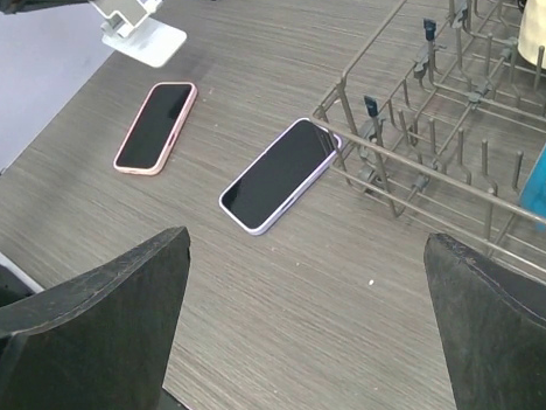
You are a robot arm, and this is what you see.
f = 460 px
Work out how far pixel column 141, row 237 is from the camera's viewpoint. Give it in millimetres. approximately 567mm
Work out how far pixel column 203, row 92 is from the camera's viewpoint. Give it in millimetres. approximately 657mm
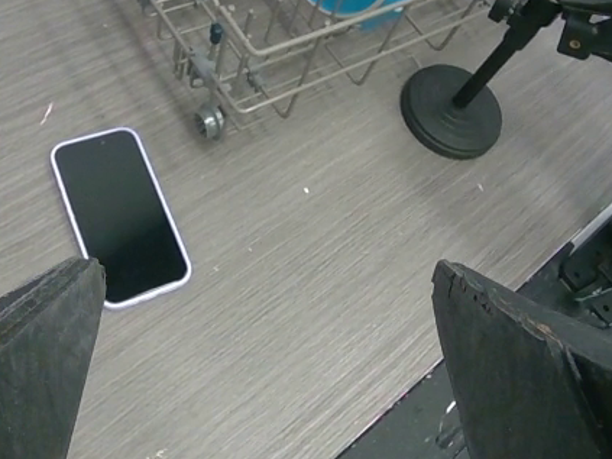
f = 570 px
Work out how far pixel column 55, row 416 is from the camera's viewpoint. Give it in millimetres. approximately 115mm
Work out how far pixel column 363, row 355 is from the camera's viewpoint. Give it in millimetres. approximately 480mm
